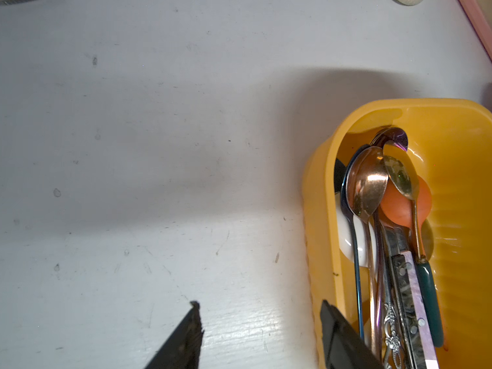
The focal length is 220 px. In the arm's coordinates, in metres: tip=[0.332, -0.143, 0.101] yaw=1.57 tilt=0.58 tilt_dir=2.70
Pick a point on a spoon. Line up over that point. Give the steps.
Spoon: at (403, 174)
Spot straight below the gripper: (232, 263)
Offset right in the picture ≈ 0.131 m
Offset up in the picture ≈ 0.067 m
Picture right, in the arm's axes = (cos(yaw), sin(yaw)) = (cos(1.57), sin(1.57)) = (0.001, 1.000)
Picture up, in the arm's axes = (-sin(yaw), cos(yaw)) = (-1.000, 0.001)
Move = offset right · picture right + offset up · picture up = 0.131 · (0.001, 1.000) + 0.067 · (-1.000, 0.001) = (-0.067, 0.131) m
Goal = tip + move = (0.332, -0.143) + (-0.067, 0.131) = (0.265, -0.012) m
Length of the move = √((-0.067)² + 0.131²) = 0.147 m
Lined up already (within 0.02 m)? 0.147 ≥ 0.02, so no
